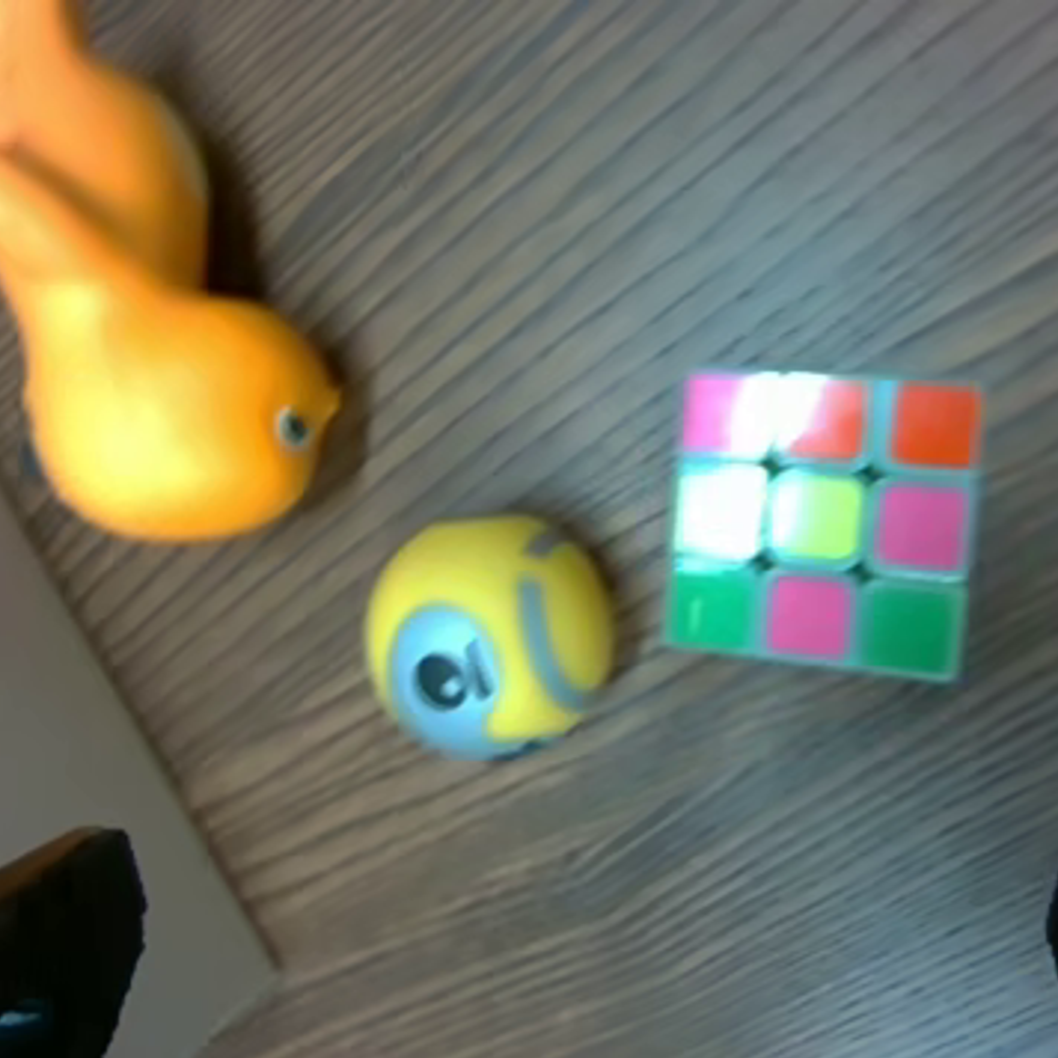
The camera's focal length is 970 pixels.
Q1. Shifting my gaze from the colour cube at pixel (830, 459) to the yellow rubber toy at pixel (491, 613) in this shot, do my eyes move right or left?
A) left
B) right
A1. A

Q2. Cutting a strip off one side of this photo to lose the yellow rubber toy at pixel (491, 613) but keep the orange toy at pixel (182, 396), which side should I cut, left or right?
A) left
B) right
A2. B

Q3. Is the strip of image to the left of the orange toy at pixel (182, 396) narrower than the strip to its right?
A) yes
B) no
A3. A

Q4. Rotating the picture 90 degrees counterclockwise, which would sit farther right, the yellow rubber toy at pixel (491, 613) or the orange toy at pixel (182, 396)?
A) the orange toy
B) the yellow rubber toy
A4. B

